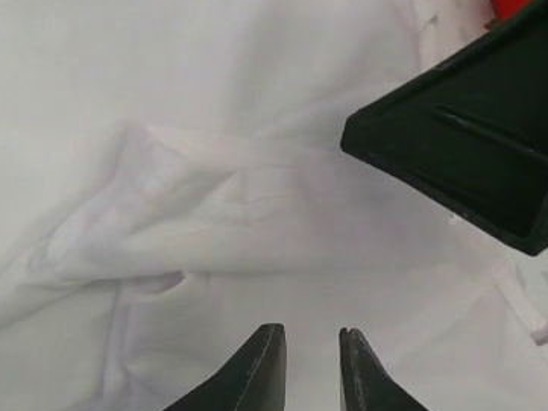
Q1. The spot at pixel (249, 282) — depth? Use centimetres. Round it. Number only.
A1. 23

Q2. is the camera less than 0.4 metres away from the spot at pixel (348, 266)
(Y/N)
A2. Y

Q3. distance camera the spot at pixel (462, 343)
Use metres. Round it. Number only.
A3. 0.28

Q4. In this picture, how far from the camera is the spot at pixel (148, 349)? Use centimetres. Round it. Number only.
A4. 20

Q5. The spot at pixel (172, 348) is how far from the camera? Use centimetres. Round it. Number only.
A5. 21

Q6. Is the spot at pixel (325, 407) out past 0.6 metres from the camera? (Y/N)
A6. N

